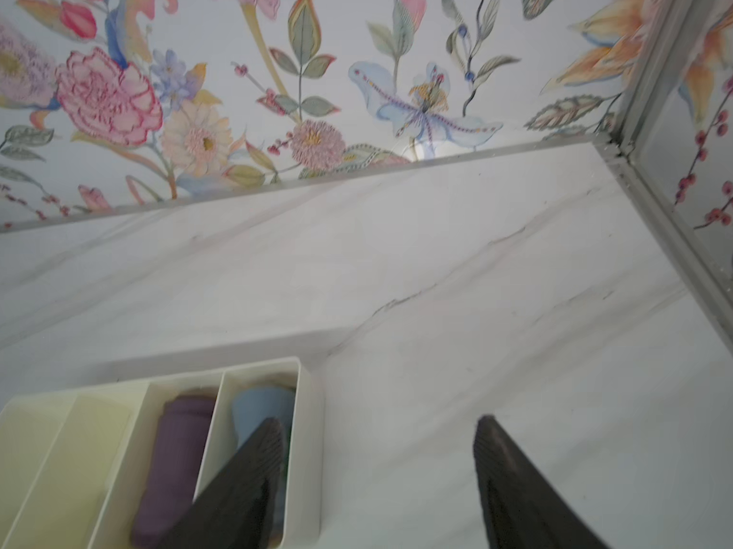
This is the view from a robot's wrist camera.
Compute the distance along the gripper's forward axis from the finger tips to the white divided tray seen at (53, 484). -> 3.9 in
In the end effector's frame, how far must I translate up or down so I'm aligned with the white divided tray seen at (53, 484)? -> 7.7 in down
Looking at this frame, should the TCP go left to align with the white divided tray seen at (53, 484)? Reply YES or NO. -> YES
